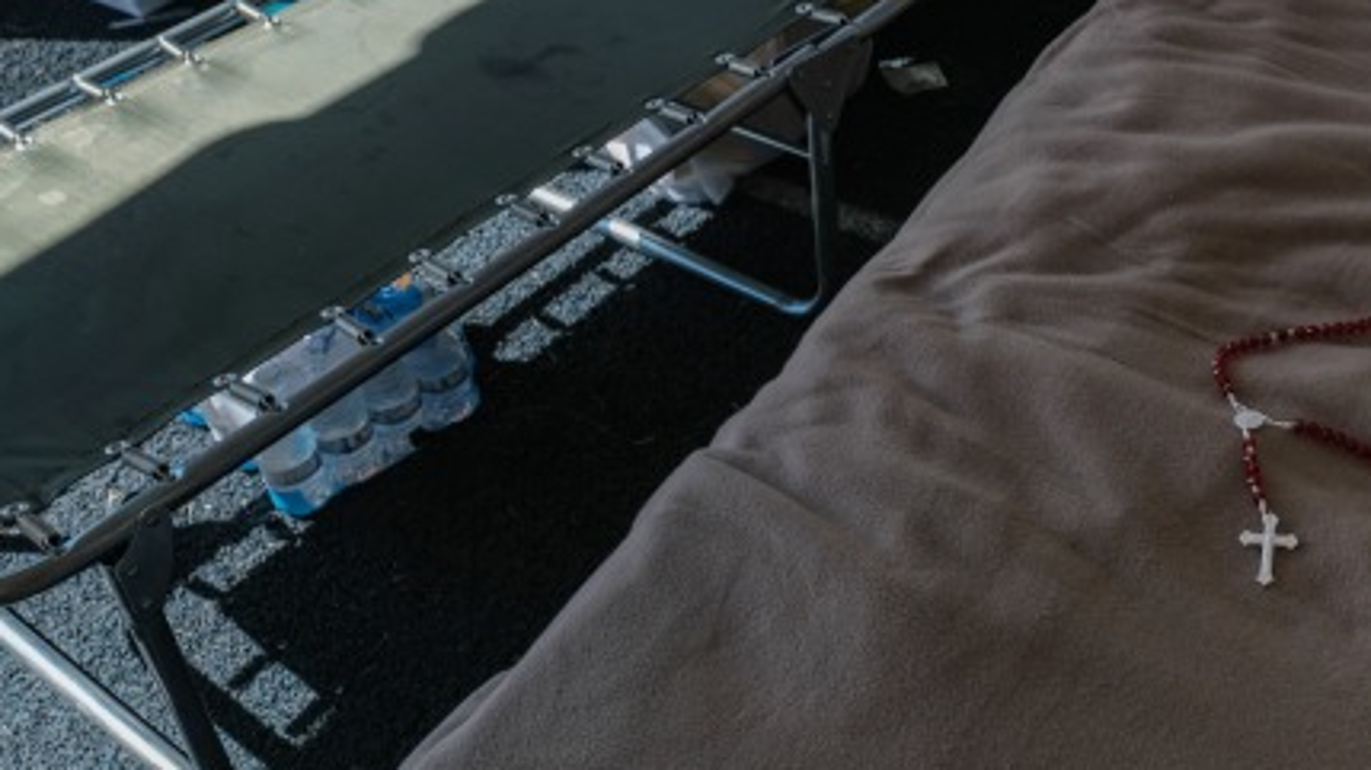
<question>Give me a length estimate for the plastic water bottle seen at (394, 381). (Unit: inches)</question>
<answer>That's around 6.6 inches.</answer>
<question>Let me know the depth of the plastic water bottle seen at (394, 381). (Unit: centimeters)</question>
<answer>It's about 230.5 centimeters away.</answer>
